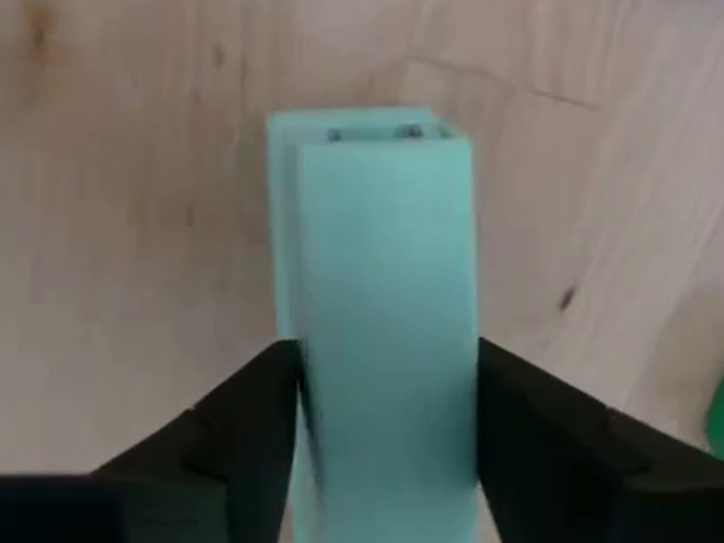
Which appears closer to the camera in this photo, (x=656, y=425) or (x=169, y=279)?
(x=169, y=279)

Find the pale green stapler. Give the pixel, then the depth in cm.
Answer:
[382, 311], 8.6 cm

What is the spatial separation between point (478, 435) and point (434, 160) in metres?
0.05

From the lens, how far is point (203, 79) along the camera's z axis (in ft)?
0.34

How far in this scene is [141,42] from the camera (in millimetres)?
98

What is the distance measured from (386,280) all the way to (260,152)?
43 mm

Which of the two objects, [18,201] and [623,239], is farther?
[623,239]

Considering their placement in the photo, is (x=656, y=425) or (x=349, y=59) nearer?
(x=349, y=59)

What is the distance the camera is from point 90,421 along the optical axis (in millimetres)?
122

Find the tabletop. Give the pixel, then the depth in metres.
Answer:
(28,262), 0.106 metres

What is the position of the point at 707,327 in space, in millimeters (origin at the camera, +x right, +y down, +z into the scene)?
(96, 15, 161)

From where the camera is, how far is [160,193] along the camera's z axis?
10.9 centimetres

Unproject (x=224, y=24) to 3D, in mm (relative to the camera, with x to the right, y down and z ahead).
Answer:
(-26, -46, 101)

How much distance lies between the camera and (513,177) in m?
0.13

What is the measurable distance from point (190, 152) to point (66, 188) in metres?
0.03

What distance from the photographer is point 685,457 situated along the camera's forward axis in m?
0.06

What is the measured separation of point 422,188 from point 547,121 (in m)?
0.06

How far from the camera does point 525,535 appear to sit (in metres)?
0.08

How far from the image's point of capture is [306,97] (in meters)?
0.11
